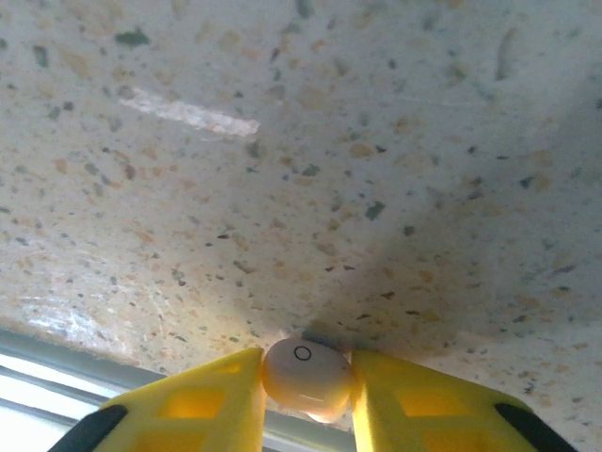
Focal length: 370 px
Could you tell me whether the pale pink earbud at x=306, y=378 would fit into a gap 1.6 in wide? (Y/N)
Y.
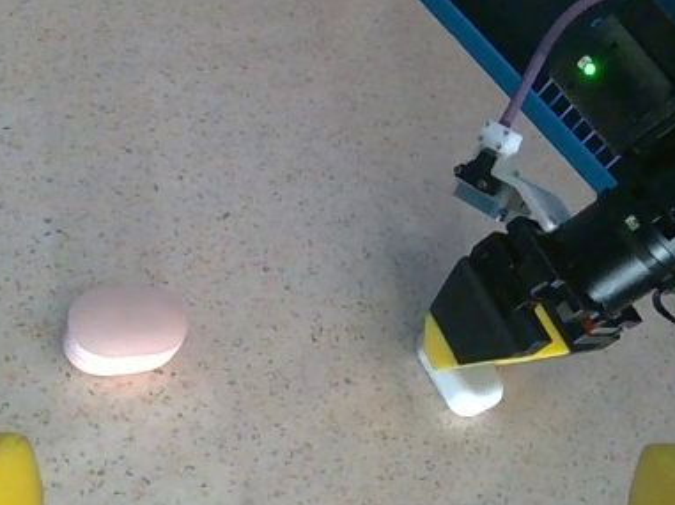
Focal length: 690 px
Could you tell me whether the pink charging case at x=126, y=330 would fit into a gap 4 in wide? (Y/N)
Y.
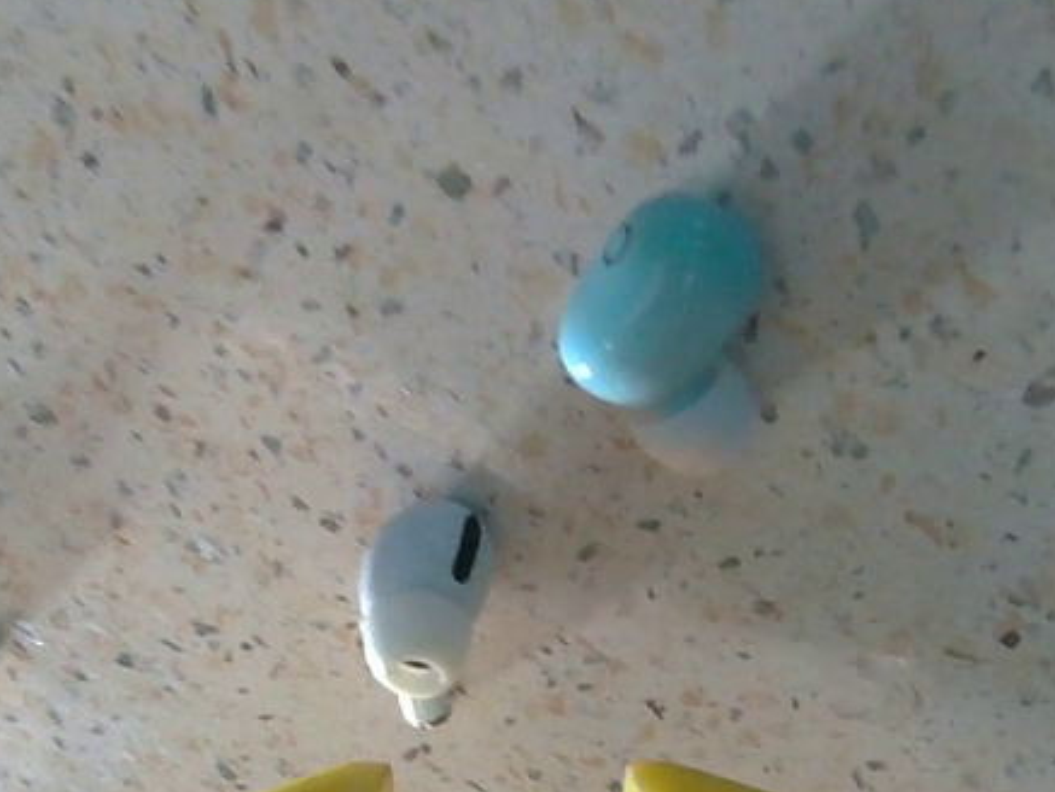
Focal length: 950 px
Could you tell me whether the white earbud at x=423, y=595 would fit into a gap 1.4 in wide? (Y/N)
Y.
